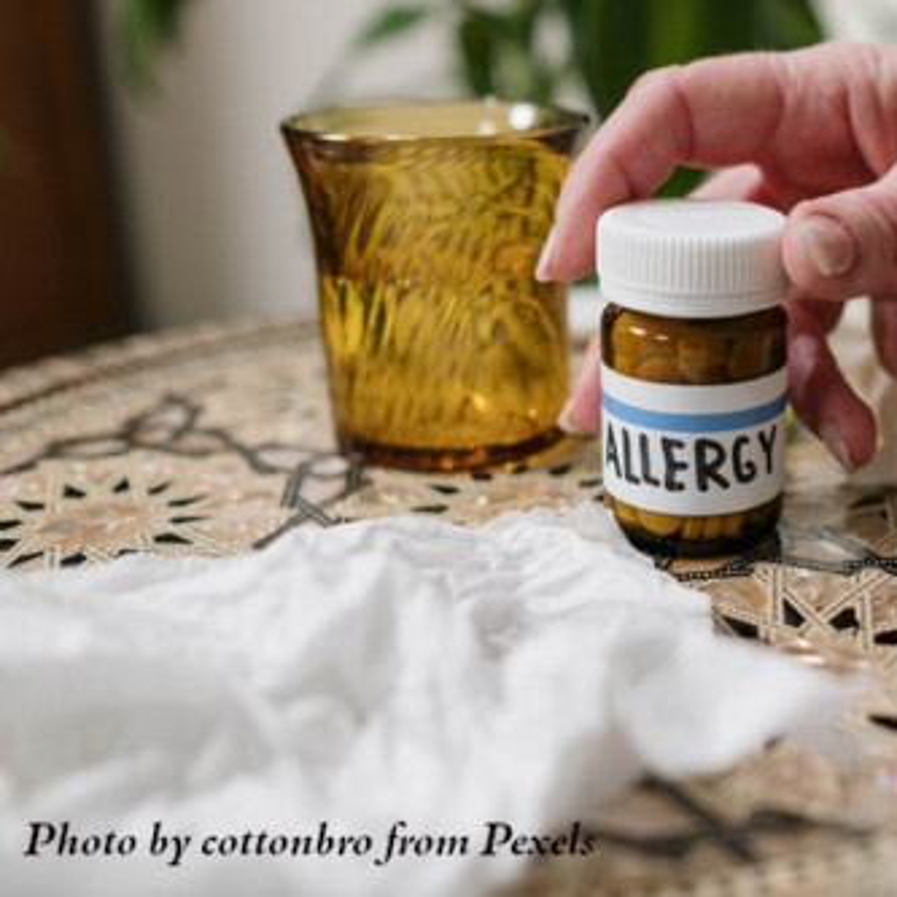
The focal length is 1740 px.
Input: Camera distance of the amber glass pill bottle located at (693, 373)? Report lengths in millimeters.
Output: 344 mm
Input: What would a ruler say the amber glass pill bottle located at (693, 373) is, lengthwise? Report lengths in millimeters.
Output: 70 mm
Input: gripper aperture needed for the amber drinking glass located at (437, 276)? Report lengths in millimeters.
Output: 56 mm
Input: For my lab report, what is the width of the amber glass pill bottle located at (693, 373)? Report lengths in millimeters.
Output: 37 mm
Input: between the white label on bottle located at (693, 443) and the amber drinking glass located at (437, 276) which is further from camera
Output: The amber drinking glass
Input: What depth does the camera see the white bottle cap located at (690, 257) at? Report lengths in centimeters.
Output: 33.3 cm
